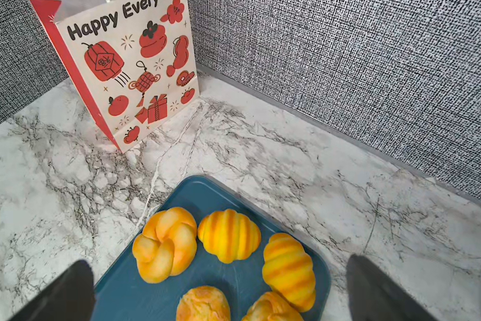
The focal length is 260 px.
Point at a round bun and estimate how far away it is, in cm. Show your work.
Pixel: (164, 247)
Opposite edges: (133, 255), (196, 235)
Apparent span = sqrt((196 - 133)**2 + (255 - 235)**2) = 66 px
Actual span ~ 9.2 cm
Depth = focal length * actual span / apparent span = 260 * 9.2 / 66 = 36.2 cm
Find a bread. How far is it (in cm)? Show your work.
Pixel: (203, 314)
Opposite edges: (176, 320), (230, 320)
Apparent span = 230 - 176 = 54 px
Actual span ~ 6.7 cm
Depth = focal length * actual span / apparent span = 260 * 6.7 / 54 = 32.3 cm
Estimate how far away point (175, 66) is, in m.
0.499
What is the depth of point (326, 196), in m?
0.454
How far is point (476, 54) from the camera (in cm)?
35.9
